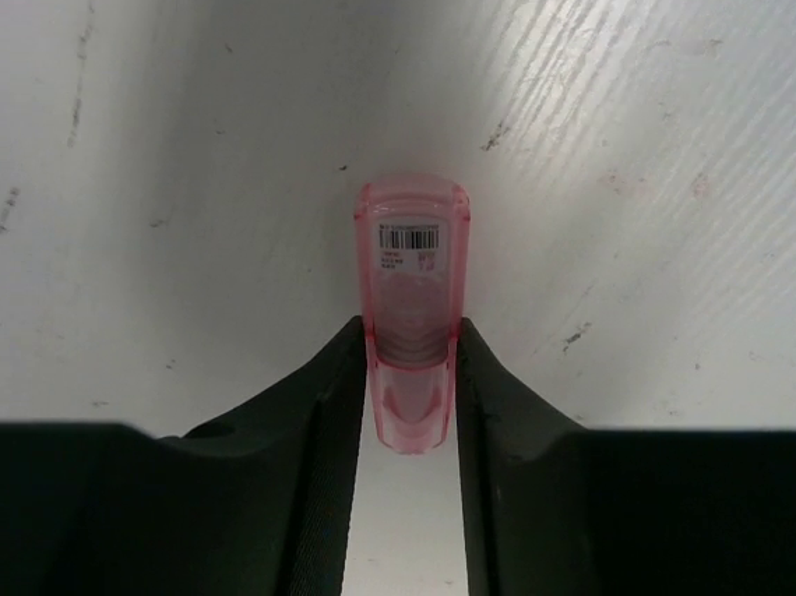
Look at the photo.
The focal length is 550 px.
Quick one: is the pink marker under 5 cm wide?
yes

